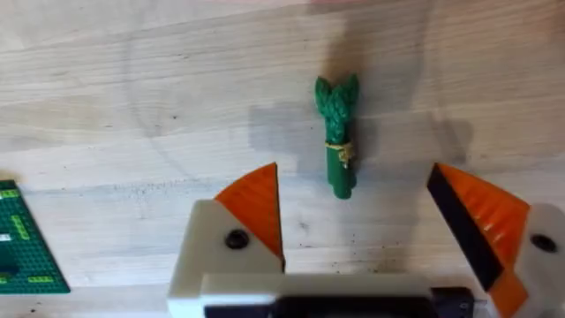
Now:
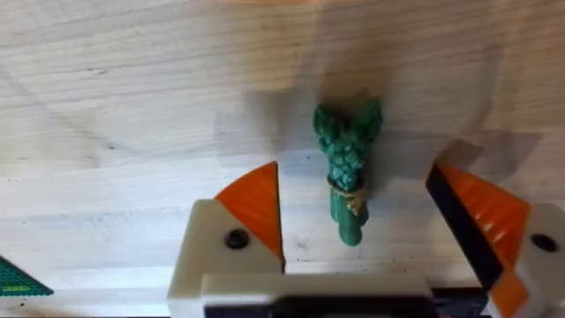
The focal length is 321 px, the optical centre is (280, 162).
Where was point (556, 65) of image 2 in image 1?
[463, 56]
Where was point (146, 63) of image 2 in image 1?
[214, 50]
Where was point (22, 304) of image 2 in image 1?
[33, 310]
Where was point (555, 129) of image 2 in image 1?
[478, 105]
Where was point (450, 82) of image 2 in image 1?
[401, 67]
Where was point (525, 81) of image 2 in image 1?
[448, 67]
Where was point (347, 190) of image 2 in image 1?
[338, 143]
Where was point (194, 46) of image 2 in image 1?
[246, 40]
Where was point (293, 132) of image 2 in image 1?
[302, 106]
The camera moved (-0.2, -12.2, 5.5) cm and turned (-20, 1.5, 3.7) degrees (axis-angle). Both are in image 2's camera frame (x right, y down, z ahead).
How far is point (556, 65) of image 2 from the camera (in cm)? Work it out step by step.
Same point in image 1: (463, 56)
Lens distortion: small
Corrected for the turn = (463, 56) rotated by (20, -1.5, -3.7) degrees = (477, -103)
Parallax in y = -103 − 65 = -168 px
Pixels from centre = -103 − 162 = -265 px
Depth = (focal length × move down − pixels from centre × move ahead) / parallax = (321 × (-12.2) − (-265) × 5.5) / (-168) = (-3916.2 − (-1457.5)) / (-168) = -2458.7 / (-168) = 14.6 cm
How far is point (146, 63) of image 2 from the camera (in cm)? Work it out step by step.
Same point in image 1: (214, 50)
Lens distortion: small
Corrected for the turn = (214, 50) rotated by (20, -1.5, -3.7) degrees = (177, -95)
Parallax in y = -95 − 63 = -158 px
Pixels from centre = -95 − 162 = -257 px
Depth = (focal length × move down − pixels from centre × move ahead) / parallax = (321 × (-12.2) − (-257) × 5.5) / (-158) = (-3916.2 − (-1413.5)) / (-158) = -2502.7 / (-158) = 15.8 cm
